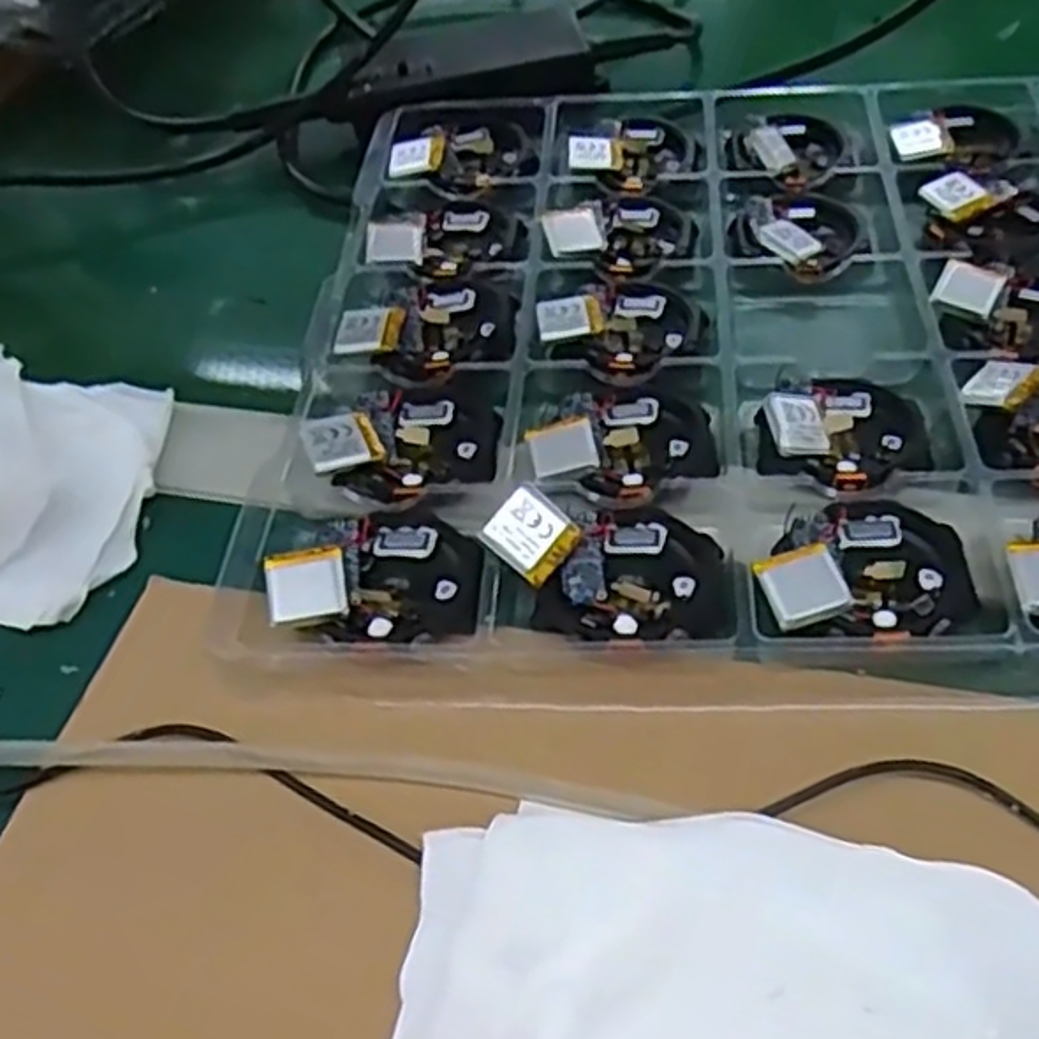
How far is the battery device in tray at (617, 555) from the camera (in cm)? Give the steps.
Endpoints: (525, 578), (731, 578)
True size ≈ 5.8 cm
Apparent size = 731 - 525 = 206 px
Focal length ≈ 1040 px
Distance from the camera = focal length * true size / apparent size = 1040 * 5.8 / 206 = 29.3 cm
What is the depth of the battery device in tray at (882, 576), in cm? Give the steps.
Endpoints: (756, 603), (979, 606)
True size ≈ 6.3 cm
Apparent size = sqrt((979 - 756)^2 + (606 - 603)^2) = 223 px
Distance from the camera = focal length * true size / apparent size = 1040 * 6.3 / 223 = 29.4 cm
